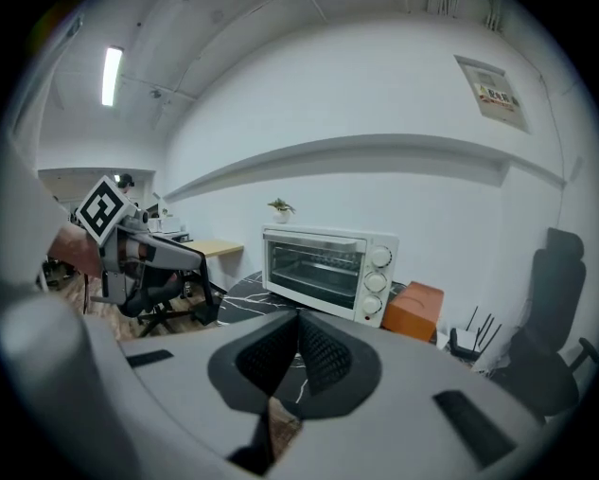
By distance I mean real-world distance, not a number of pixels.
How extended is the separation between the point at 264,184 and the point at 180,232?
1919 millimetres

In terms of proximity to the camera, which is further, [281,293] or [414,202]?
[414,202]

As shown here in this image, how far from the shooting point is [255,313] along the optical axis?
41.1cm

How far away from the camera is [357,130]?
0.615 metres

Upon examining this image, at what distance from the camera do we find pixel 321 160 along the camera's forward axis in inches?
35.05

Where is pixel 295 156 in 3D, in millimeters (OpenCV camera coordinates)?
(-30, -622, 976)

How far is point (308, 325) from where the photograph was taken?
0.090 metres

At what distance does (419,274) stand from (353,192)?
0.639 metres

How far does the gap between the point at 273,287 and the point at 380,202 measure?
0.737m

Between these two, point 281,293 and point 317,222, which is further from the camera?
point 317,222

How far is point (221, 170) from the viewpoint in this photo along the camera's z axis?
50.23 inches

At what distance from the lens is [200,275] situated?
6.506ft

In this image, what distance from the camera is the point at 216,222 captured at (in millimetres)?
1565

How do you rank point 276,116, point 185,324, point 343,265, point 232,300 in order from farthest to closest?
point 185,324 > point 276,116 > point 232,300 > point 343,265

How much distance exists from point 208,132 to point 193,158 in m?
0.449

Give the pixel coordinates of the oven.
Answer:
[324, 267]

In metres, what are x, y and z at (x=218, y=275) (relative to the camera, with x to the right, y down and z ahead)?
(-1.067, 0.470, 1.698)

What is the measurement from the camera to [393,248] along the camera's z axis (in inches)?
11.15
